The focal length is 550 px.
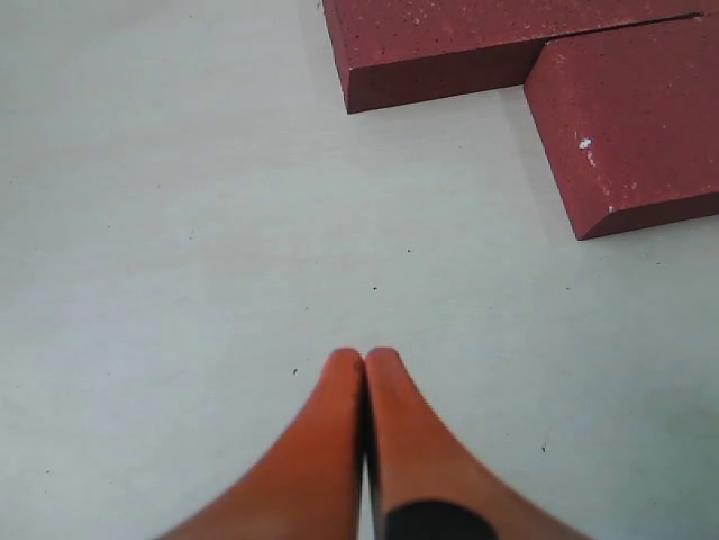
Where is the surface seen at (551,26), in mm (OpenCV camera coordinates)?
(124, -140, 359)

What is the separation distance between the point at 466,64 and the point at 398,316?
6.74 inches

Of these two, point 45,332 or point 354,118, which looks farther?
point 354,118

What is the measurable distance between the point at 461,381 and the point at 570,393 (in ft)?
0.21

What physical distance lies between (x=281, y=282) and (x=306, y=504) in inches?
11.32

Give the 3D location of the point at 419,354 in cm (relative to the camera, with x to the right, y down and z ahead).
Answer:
(3.8, 6.7, 33.8)

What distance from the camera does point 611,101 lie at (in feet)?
1.11

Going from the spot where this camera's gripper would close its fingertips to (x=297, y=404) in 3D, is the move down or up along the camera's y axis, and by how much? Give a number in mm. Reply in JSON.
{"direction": "down", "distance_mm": 62}

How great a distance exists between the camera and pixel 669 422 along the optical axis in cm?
33.0

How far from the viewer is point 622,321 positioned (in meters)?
0.35

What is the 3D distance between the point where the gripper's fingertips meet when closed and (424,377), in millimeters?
223

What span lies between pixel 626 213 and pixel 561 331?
0.265ft

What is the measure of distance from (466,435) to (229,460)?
13.7 cm

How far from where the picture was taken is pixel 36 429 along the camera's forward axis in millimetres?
316

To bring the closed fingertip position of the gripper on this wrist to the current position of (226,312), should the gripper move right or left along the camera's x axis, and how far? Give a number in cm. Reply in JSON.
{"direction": "left", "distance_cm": 8.3}

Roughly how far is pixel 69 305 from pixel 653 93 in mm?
378

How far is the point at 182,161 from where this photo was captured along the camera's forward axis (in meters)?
0.37

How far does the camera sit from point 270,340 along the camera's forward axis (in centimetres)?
33.7

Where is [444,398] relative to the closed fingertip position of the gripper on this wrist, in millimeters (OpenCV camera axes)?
(50, 60, 211)

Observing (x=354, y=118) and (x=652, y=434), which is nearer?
(x=652, y=434)

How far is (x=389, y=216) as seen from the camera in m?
0.37

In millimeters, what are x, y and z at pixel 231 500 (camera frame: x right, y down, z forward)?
(-15, 30, 66)

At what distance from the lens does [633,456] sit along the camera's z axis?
1.061 feet

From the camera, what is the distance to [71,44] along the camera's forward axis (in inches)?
15.72
